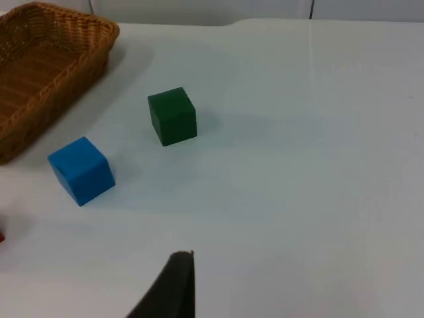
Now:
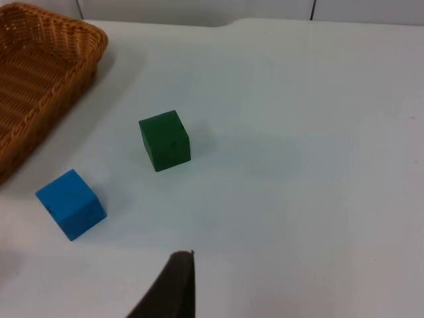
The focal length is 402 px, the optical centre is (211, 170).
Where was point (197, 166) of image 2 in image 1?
[203, 142]
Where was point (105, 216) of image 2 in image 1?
[113, 184]
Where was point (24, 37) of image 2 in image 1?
[40, 34]
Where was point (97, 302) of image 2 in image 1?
[104, 259]
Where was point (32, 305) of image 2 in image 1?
[39, 262]
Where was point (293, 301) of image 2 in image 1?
[299, 257]
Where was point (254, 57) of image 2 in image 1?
[257, 50]
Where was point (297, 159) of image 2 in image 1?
[300, 135]
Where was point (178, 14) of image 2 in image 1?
[185, 17]
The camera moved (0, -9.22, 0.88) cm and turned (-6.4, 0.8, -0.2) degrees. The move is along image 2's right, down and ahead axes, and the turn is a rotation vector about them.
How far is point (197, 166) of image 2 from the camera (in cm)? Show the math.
Match in image 1: (203, 142)
Lens distortion: small
Corrected for the turn = (203, 142) rotated by (6.4, -0.8, 0.2) degrees = (197, 96)
Parallax in y = 96 - 166 = -70 px
Pixels from centre = 96 - 170 = -74 px
Depth = (focal length · move down - pixels from centre · move ahead) / parallax = (402 · (-9.22) - (-74) · 0.88) / (-70) = (-3706.44 - (-65.12)) / (-70) = -3641.32 / (-70) = 52.0 cm
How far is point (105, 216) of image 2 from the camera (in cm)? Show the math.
Match in image 1: (113, 184)
Lens distortion: small
Corrected for the turn = (113, 184) rotated by (6.4, -0.8, 0.2) degrees = (107, 139)
Parallax in y = 139 - 216 = -77 px
Pixels from centre = 139 - 170 = -31 px
Depth = (focal length · move down - pixels from centre · move ahead) / parallax = (402 · (-9.22) - (-31) · 0.88) / (-77) = (-3706.44 - (-27.28)) / (-77) = -3679.16 / (-77) = 47.8 cm
